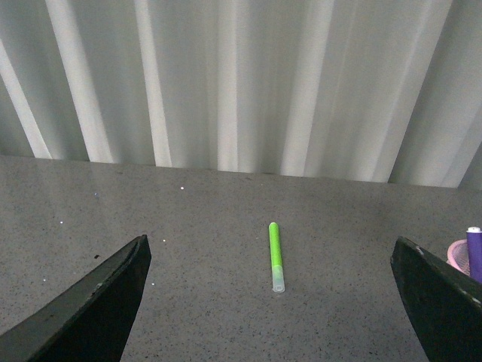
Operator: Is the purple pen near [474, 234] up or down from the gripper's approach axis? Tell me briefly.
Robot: It's down in the gripper's frame.
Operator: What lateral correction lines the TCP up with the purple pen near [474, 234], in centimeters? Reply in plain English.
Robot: 26.5 centimeters right to line up with the purple pen near [474, 234].
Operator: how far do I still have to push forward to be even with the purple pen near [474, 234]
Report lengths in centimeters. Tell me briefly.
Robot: Still 19.5 centimeters.
